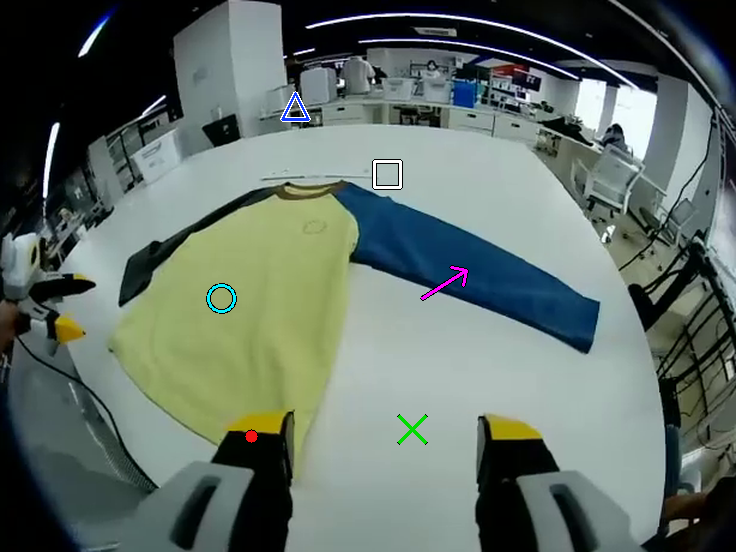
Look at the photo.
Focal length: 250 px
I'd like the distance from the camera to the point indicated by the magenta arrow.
0.272 m
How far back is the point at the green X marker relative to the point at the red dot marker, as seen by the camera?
0.090 m
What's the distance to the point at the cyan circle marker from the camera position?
0.267 m
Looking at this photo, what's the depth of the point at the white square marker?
0.487 m
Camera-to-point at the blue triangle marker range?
2.115 m
